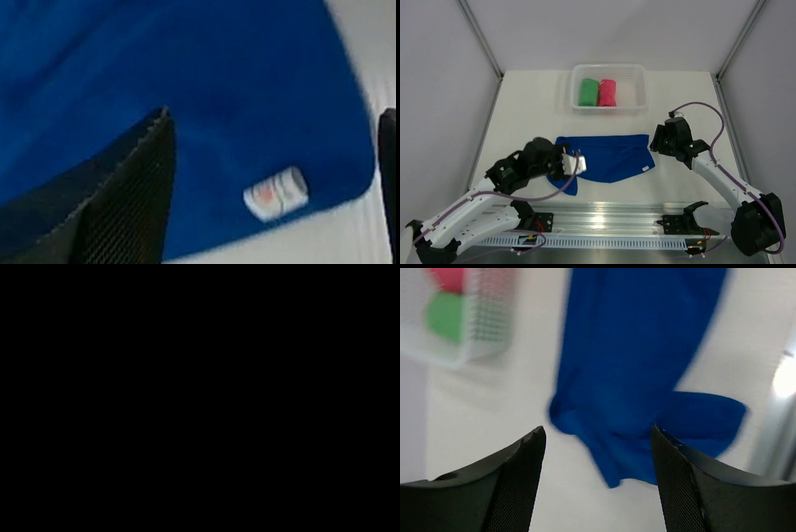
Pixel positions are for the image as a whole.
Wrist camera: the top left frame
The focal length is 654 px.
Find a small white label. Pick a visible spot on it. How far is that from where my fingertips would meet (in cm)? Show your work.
Where the fingertips would meet: at (264, 116), depth: about 14.9 cm
Small white label: at (277, 193), depth: about 25.4 cm
Forward = object depth - fingertip depth = 25.4 - 14.9 = 10.5 cm
Right of the fingertips: about 0.4 cm
Down from the fingertips: about 4.2 cm
Distance = sqrt(forward^2 + right^2 + down^2) = sqrt(10.5^2 + 0.4^2 + 4.2^2) = 11.3 cm
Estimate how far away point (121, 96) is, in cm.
27.4
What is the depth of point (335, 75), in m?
0.244
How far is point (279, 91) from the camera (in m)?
0.252
